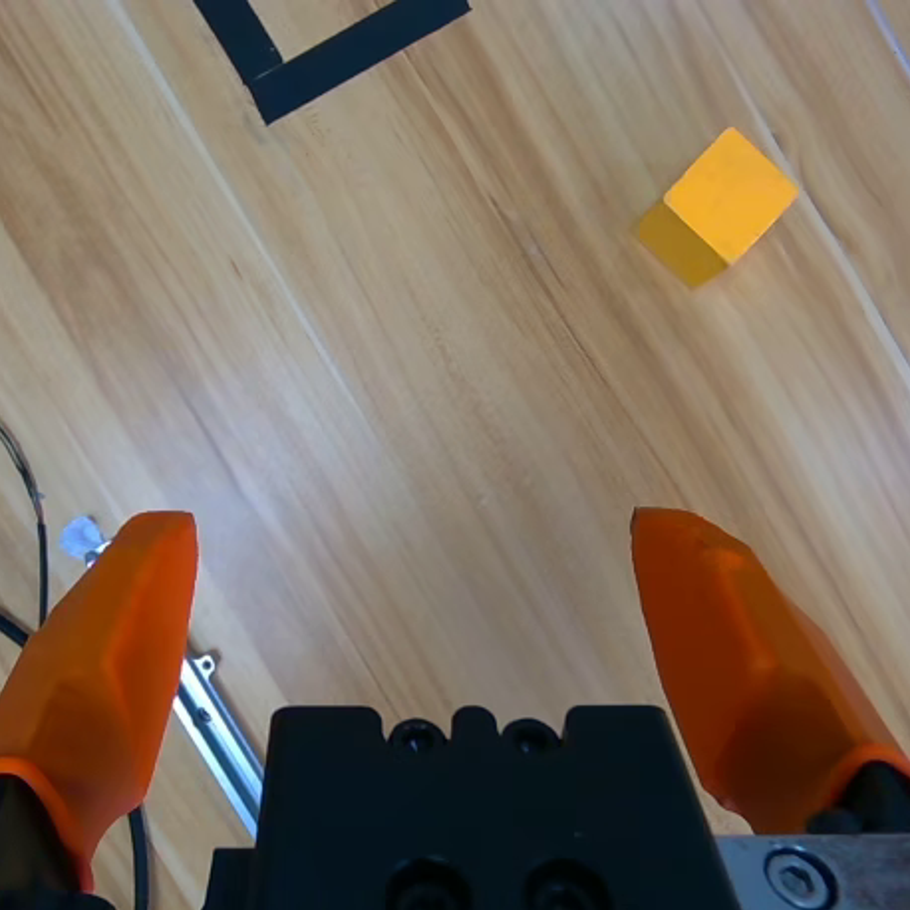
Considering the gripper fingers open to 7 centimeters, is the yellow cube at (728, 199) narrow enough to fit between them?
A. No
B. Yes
B
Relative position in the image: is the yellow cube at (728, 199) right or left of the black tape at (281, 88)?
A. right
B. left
A
